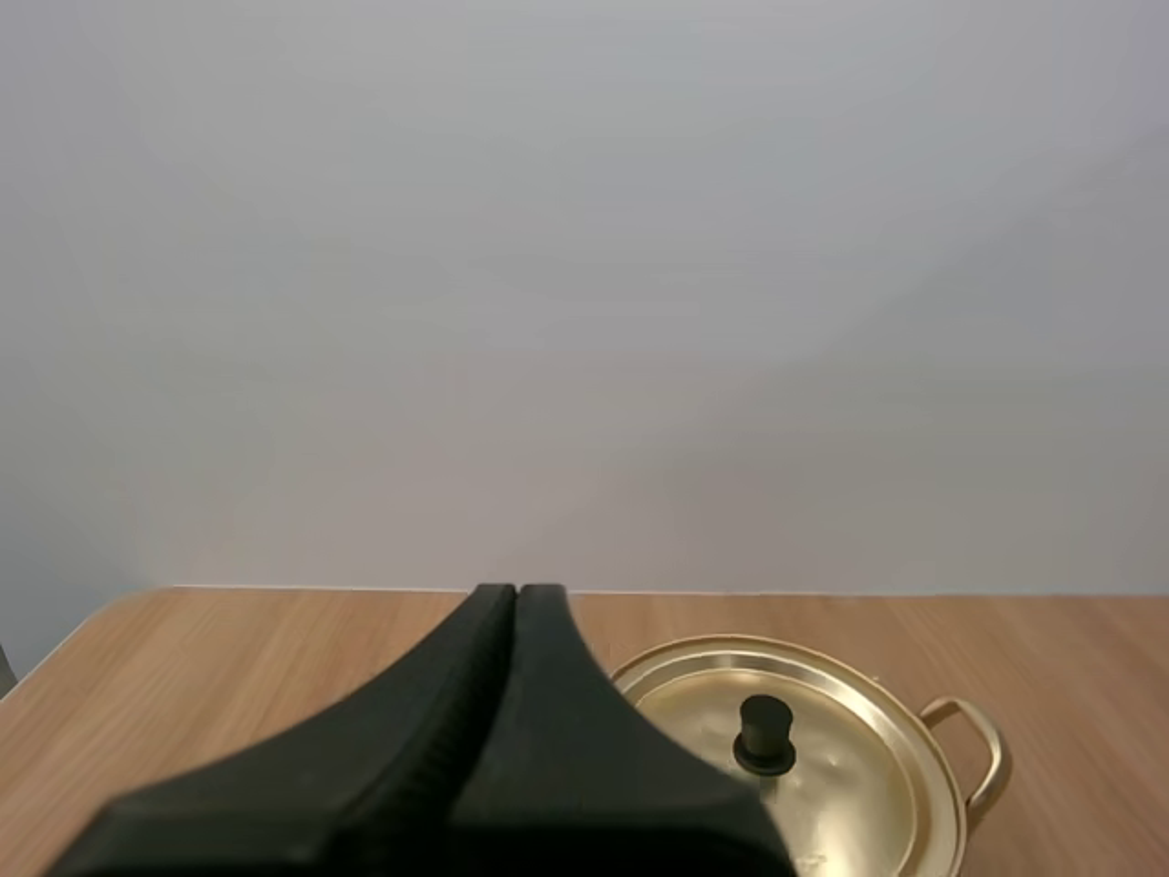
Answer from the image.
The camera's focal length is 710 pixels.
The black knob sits 0.309 meters from the camera.
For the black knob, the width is 0.021 meters.
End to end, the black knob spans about 0.034 meters.
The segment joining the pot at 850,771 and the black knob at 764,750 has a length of 0.043 meters.
